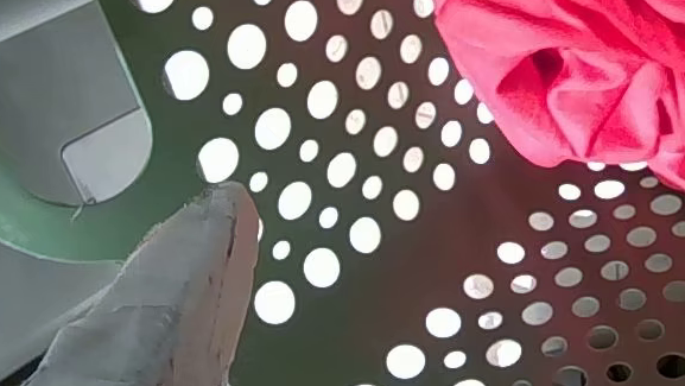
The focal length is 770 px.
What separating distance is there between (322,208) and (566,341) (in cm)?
14.0

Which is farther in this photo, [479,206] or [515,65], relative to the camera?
[479,206]

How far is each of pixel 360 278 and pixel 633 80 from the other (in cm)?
17.0

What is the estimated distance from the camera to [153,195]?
33.4 centimetres

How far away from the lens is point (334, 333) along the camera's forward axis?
0.383 m

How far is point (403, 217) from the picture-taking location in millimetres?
418

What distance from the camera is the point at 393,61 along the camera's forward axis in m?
0.402

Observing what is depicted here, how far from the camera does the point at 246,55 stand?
1.140 ft

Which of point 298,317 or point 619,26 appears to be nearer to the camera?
point 619,26

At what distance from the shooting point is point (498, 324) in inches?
15.12

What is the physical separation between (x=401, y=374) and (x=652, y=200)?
19.4 centimetres

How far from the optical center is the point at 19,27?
0.545m

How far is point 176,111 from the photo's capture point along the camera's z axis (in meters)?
0.335

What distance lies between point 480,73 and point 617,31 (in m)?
0.062

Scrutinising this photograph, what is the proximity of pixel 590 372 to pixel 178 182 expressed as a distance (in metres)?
0.205

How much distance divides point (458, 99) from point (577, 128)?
11.5 cm

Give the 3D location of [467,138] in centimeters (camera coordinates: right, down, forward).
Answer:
(7.4, -3.2, 44.5)

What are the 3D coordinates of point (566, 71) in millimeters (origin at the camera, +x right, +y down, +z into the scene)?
(97, -53, 322)

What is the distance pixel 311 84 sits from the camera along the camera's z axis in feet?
1.227

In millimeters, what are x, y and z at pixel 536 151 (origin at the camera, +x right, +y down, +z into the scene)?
(97, -21, 374)

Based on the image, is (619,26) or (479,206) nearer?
(619,26)
